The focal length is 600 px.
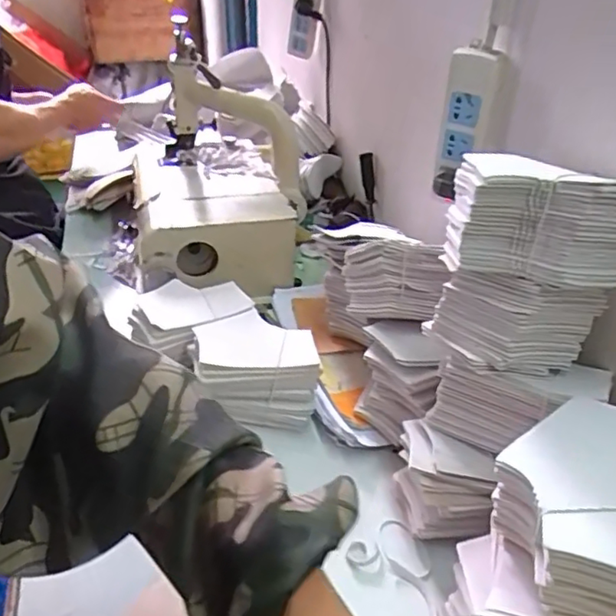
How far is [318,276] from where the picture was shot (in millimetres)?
1010

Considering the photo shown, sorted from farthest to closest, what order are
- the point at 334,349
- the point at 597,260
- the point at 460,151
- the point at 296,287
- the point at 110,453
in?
the point at 296,287, the point at 334,349, the point at 460,151, the point at 597,260, the point at 110,453

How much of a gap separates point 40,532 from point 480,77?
575mm

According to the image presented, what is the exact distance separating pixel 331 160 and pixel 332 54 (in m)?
0.20

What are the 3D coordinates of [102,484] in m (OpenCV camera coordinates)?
(-0.110, 0.094, 0.321)

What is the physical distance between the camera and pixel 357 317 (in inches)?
30.83

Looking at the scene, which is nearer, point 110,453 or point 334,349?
point 110,453

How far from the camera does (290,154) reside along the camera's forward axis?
3.263 ft

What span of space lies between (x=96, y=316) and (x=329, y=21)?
94.9 cm

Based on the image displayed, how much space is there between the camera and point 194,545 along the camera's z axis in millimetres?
297

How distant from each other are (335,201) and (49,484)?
35.48 inches

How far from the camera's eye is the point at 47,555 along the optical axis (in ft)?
1.19

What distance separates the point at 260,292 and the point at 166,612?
496 mm

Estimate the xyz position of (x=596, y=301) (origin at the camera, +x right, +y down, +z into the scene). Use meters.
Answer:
(0.239, -0.005, 0.499)

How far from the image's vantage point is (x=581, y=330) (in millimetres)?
513

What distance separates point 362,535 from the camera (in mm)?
597

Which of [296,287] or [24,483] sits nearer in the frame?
[24,483]

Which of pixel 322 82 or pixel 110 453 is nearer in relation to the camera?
pixel 110 453

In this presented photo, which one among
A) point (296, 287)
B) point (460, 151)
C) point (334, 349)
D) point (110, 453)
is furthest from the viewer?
point (296, 287)

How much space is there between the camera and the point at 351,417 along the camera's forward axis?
2.283 ft

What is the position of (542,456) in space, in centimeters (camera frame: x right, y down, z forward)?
(17.2, 10.9, 44.1)

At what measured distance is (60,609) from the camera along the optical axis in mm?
514

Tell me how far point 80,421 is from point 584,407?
0.37 metres
